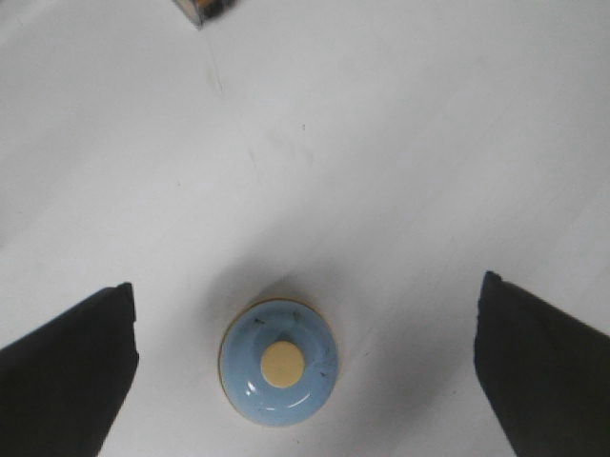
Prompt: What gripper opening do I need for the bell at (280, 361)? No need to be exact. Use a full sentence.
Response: The width across the bell at (280, 361) works out to 6 cm.

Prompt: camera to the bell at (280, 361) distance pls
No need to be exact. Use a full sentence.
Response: Looking through the camera, the bell at (280, 361) is about 22 cm away.

